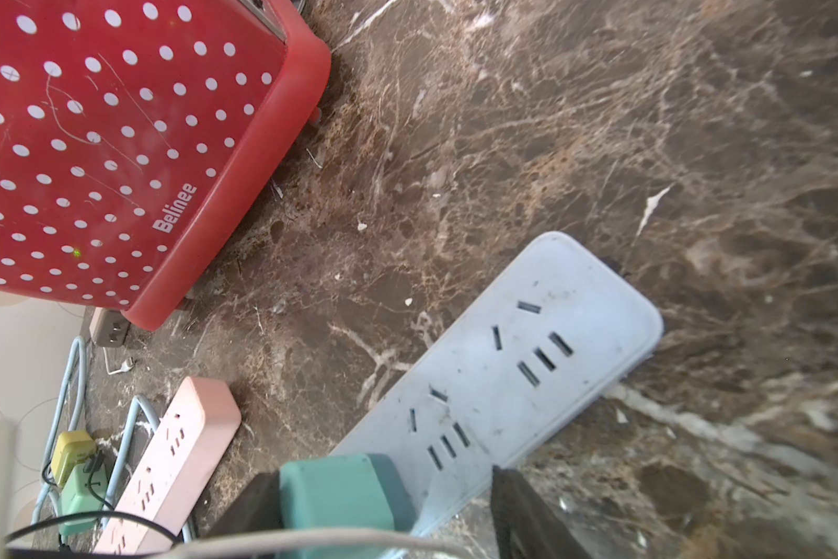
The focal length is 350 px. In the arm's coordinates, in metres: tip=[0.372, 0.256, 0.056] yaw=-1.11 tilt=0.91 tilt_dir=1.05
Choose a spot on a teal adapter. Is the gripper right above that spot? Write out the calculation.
Teal adapter: pixel (339, 494)
Where the gripper would land: (444, 469)
Gap right in the image ≈ -0.018 m
Gap up in the image ≈ -0.003 m
Image right, in the arm's axes = (cos(yaw), sin(yaw)) = (cos(-1.11), sin(-1.11)) = (0.445, -0.896)
Image up, in the arm's axes = (-sin(yaw), cos(yaw)) = (0.896, 0.445)
Move = gap right · image right + gap up · image up = -0.018 · (0.445, -0.896) + (-0.003) · (0.896, 0.445) = (-0.011, 0.015) m
Goal = tip + move = (0.372, 0.256) + (-0.011, 0.015) = (0.361, 0.271) m
Length of the move = √((-0.011)² + 0.015²) = 0.019 m
Lined up (within 0.02 m)? 0.019 < 0.02, so yes
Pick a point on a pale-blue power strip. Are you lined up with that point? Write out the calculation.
Pale-blue power strip: pixel (512, 358)
Where the gripper would land: (444, 469)
Gap right in the image ≈ 0.026 m
Gap up in the image ≈ 0.034 m
Image right, in the arm's axes = (cos(yaw), sin(yaw)) = (cos(-1.11), sin(-1.11)) = (0.445, -0.896)
Image up, in the arm's axes = (-sin(yaw), cos(yaw)) = (0.896, 0.445)
Move = gap right · image right + gap up · image up = 0.026 · (0.445, -0.896) + 0.034 · (0.896, 0.445) = (0.042, -0.008) m
Goal = tip + move = (0.372, 0.256) + (0.042, -0.008) = (0.414, 0.248) m
Length of the move = √(0.042² + (-0.008)²) = 0.043 m
Lined up (within 0.02 m)? 0.043 ≥ 0.02, so no
